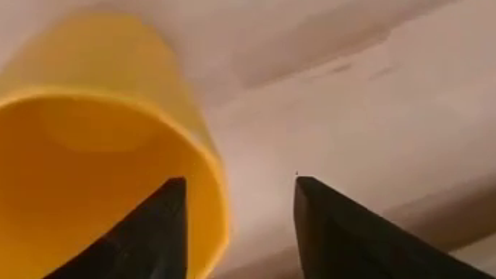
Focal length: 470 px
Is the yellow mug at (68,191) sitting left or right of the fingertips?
Left, no doubt.

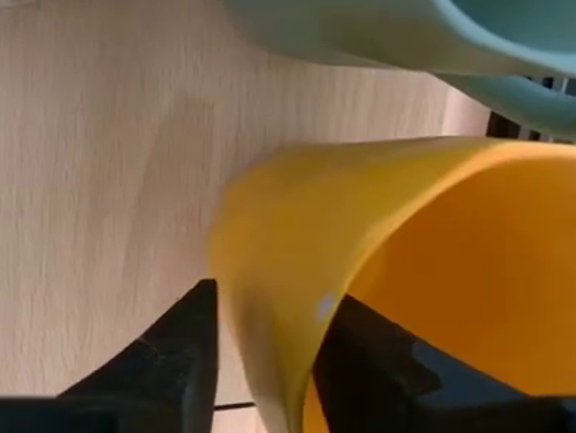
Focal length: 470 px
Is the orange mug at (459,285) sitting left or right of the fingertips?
Right, no doubt.

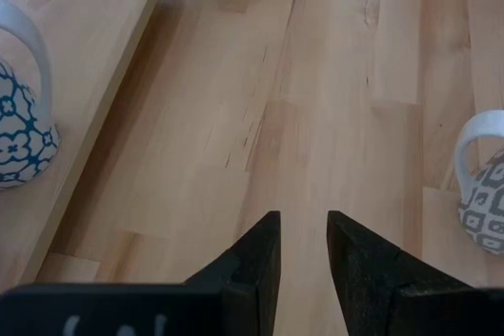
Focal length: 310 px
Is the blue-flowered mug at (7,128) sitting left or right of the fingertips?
Left, no doubt.

